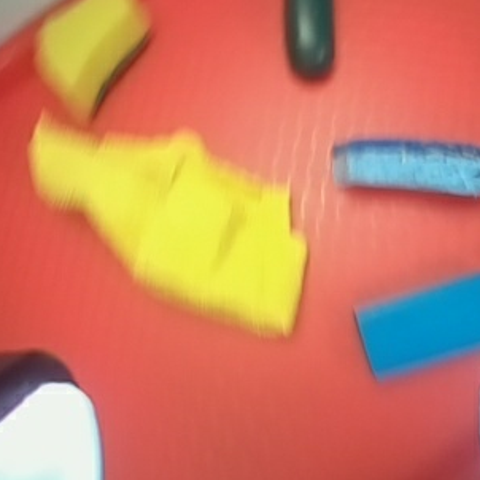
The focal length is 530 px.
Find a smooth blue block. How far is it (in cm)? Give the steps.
Pixel: (433, 325)
Endpoints: (423, 292), (442, 359)
Span in the image = sqrt((442 - 423)^2 + (359 - 292)^2) = 70 px
True span: about 3.0 cm
Distance = focal length * true span / span in the image = 530 * 3.0 / 70 = 22.7 cm
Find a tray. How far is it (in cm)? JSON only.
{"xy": [245, 439], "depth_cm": 23.2}
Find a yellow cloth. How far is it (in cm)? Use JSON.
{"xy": [228, 269], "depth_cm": 23.3}
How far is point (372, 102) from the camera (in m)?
0.259
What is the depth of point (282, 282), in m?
0.234
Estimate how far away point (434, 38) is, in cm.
26.4
